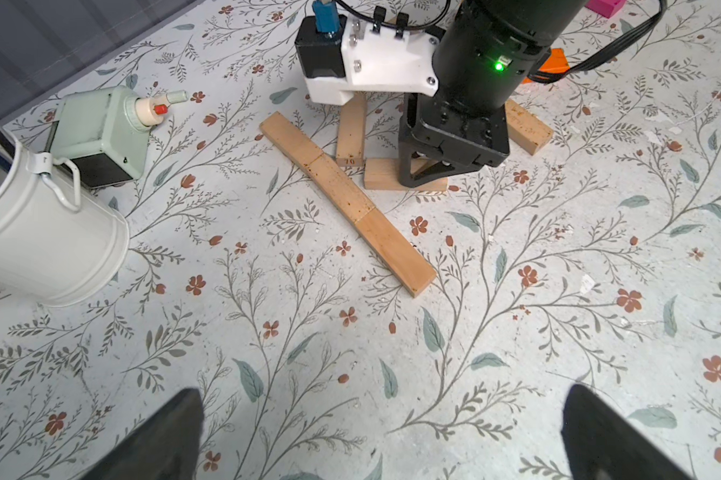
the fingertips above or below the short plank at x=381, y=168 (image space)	below
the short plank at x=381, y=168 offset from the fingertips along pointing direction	10 in
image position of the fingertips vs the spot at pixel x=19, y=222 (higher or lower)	lower
